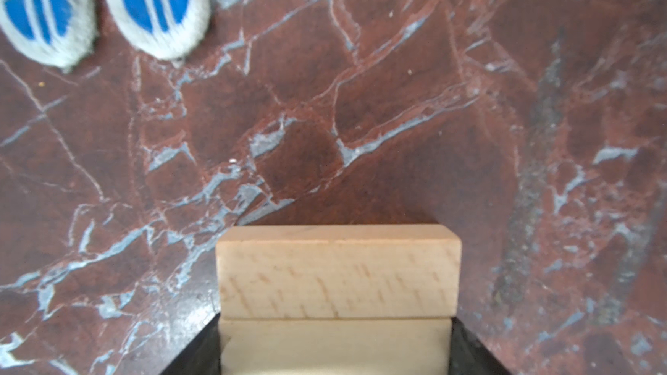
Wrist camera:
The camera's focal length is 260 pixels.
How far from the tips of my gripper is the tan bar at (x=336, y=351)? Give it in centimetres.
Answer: 1.3 cm
